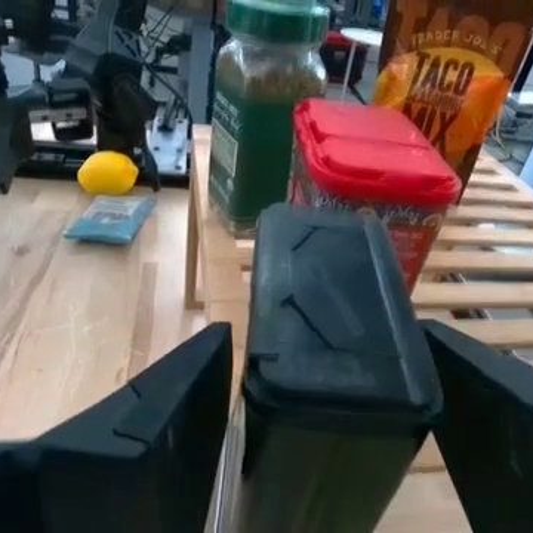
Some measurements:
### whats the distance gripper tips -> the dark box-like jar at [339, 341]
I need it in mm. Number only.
26

